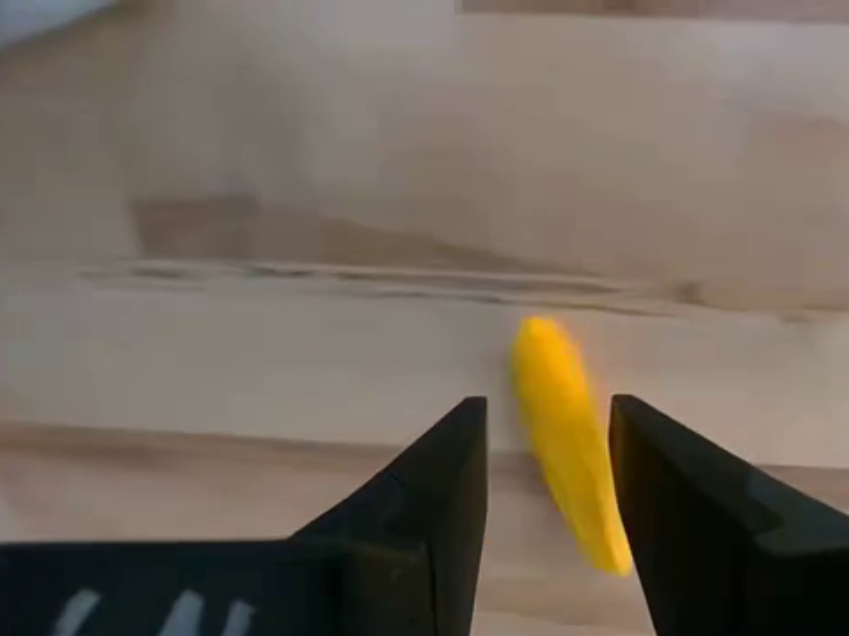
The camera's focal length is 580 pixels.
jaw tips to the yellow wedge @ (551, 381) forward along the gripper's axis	0.9 centimeters
